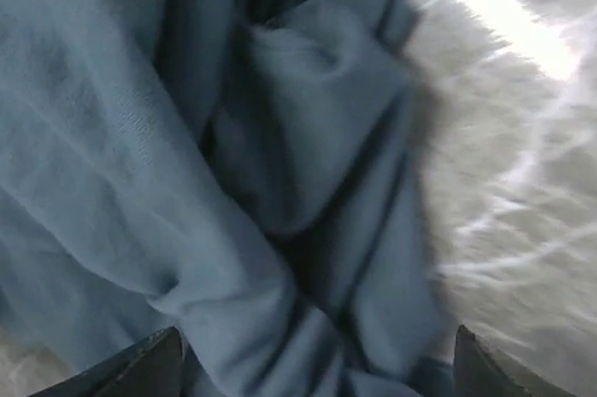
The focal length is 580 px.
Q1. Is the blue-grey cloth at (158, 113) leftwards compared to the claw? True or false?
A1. true

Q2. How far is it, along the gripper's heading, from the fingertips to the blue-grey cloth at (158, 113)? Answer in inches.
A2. approximately 1.9 in

